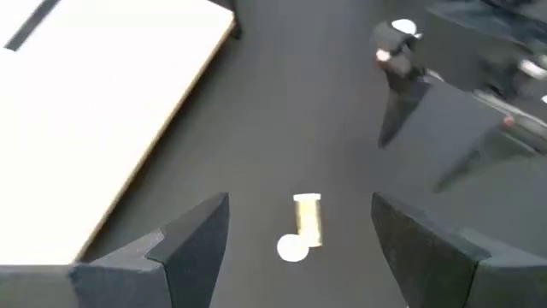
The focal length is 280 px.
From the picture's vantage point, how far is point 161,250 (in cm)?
6.2

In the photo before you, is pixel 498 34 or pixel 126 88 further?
pixel 126 88

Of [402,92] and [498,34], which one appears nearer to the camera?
[498,34]

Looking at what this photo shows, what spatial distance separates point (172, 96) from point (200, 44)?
80 millimetres

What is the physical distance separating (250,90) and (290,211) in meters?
0.18

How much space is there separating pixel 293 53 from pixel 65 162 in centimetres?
33.2

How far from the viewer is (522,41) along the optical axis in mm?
148

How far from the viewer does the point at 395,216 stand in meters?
0.09

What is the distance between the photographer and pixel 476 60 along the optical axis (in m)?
0.17

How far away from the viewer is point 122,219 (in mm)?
357

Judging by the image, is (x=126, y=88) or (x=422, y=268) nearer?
(x=422, y=268)

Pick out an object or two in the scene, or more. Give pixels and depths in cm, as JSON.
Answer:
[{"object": "yellow bottle", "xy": [308, 217], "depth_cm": 35.6}]

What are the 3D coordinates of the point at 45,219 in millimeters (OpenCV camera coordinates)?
(-264, 72, 314)

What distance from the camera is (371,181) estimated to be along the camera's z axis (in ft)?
1.21

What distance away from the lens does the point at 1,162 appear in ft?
1.08

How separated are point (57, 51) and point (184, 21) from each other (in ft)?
0.56

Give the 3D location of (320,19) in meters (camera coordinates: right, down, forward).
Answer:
(0.069, -0.210, 0.422)

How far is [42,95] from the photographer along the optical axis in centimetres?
34.8
